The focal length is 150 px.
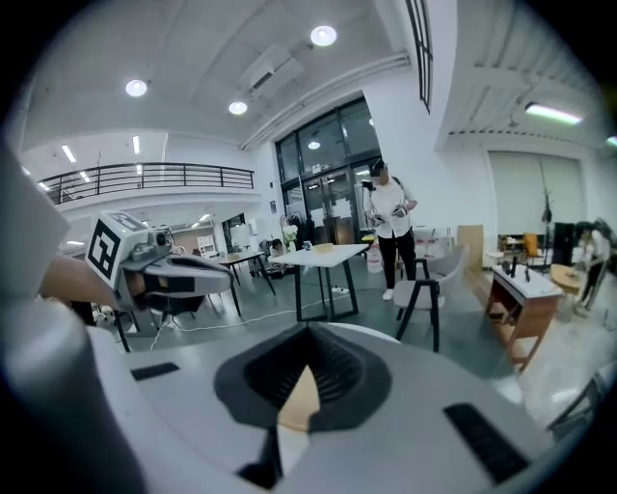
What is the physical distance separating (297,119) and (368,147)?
2419mm

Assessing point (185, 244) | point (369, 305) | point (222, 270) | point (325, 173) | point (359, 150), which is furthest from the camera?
point (185, 244)

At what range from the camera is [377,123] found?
2.628 m

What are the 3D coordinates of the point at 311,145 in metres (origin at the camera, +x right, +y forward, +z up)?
(0.052, 4.070, 3.328)

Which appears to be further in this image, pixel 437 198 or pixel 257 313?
pixel 437 198

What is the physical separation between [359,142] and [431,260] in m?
3.734

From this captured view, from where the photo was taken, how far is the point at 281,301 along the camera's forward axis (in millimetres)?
2073

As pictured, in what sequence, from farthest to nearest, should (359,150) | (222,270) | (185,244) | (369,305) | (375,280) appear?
(185,244) > (359,150) > (375,280) > (369,305) > (222,270)

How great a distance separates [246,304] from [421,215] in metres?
3.746

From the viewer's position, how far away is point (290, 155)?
15.069 feet

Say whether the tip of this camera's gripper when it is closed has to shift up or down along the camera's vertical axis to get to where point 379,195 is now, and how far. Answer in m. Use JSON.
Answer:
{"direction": "up", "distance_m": 0.644}

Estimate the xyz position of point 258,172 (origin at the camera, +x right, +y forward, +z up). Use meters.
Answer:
(-1.948, 4.980, 2.930)

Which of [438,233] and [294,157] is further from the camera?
[294,157]

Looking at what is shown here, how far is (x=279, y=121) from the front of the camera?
3.710 metres

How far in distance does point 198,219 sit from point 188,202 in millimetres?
1884

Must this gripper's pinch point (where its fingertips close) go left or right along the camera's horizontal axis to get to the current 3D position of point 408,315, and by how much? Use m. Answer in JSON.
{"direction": "right", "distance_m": 0.632}

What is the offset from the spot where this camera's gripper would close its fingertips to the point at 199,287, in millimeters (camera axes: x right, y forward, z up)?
(-123, 36, 9)

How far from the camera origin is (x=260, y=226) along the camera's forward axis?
5.297 m

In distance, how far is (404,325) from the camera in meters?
0.801

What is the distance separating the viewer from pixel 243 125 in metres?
4.116

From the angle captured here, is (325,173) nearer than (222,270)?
No

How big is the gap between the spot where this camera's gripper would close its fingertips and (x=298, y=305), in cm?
140.3

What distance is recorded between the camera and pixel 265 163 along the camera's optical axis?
4.730m

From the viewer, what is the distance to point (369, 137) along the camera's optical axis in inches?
121.18

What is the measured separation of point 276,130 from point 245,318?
5568 millimetres

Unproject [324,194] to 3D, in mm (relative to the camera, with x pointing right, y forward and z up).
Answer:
(421, 4152, 1632)

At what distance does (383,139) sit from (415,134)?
2.391 feet
